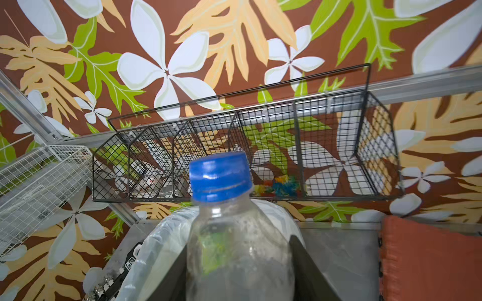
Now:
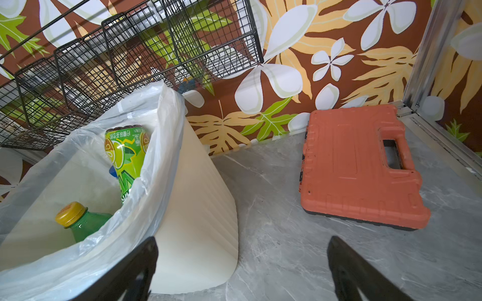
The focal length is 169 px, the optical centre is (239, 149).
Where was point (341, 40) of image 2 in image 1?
[441, 162]
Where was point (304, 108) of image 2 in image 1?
[376, 207]
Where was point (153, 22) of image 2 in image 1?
[260, 120]
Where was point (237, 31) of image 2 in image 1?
[332, 136]
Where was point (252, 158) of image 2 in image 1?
[310, 246]
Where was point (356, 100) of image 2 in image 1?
[438, 213]
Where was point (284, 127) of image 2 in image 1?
[346, 216]
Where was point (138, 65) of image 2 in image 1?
[224, 141]
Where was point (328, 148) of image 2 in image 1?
[418, 280]
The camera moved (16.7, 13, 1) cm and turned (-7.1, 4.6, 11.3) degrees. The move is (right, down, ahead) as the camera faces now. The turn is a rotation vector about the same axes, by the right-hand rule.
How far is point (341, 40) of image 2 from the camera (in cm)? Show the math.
Same point in image 1: (441, 162)
Lens distortion: small, but non-square pixels can throw off triangulation
Estimated depth ~ 38.5 cm
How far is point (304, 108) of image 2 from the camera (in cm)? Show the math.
Same point in image 1: (376, 207)
Lens distortion: small
Corrected for the turn = (376, 207) rotated by (7.1, -4.6, -11.3) degrees = (358, 158)
Shift in x = 358 - 304 = 54 px
Pixels from centre = 358 - 239 = 119 px
Depth = (focal length * move right - pixels from centre * move ahead) / shift = (169 * 16.7 - 119 * 1) / 54 = (2822.3 - 119) / 54 = 2703.3 / 54 = 50.1 cm
